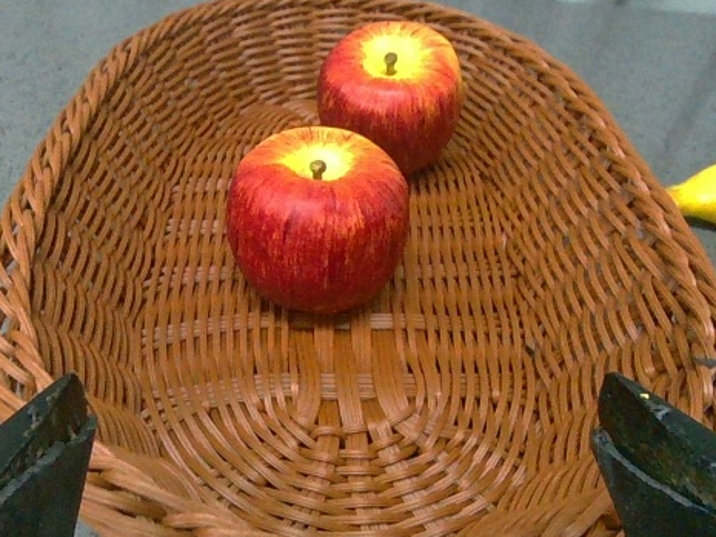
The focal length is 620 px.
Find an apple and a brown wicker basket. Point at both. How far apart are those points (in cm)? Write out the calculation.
Apple: at (316, 202), depth ≈ 21.3 cm
Brown wicker basket: at (388, 459), depth ≈ 20.5 cm
Gap in the image plane ≈ 9.0 cm
Depth gap = 21.3 - 20.5 = 0.8 cm
Total distance = sqrt(gap in the image plane^2 + depth gap^2) = sqrt(9.0^2 + 0.8^2) = 9.0 cm
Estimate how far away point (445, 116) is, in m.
0.279
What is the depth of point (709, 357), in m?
0.171
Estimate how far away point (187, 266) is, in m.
0.271
